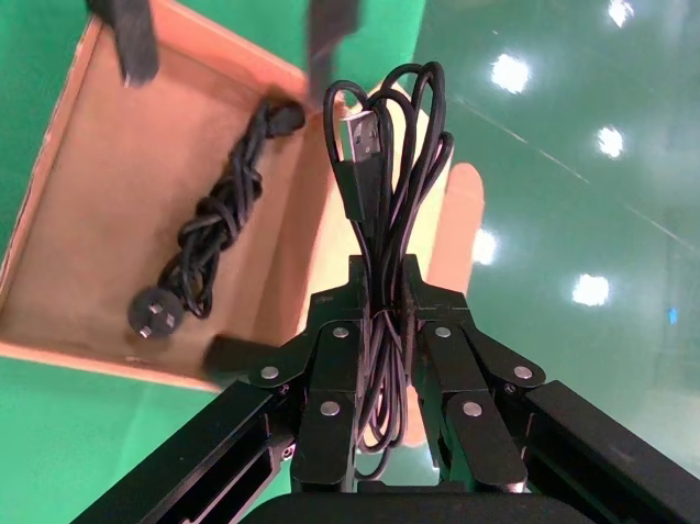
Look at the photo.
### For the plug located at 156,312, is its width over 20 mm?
Yes

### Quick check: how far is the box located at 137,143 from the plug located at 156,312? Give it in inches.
approx 4.7 in

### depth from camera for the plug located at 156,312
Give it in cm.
Depth: 33.1 cm.

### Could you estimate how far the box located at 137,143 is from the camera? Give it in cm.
33.3 cm from the camera.

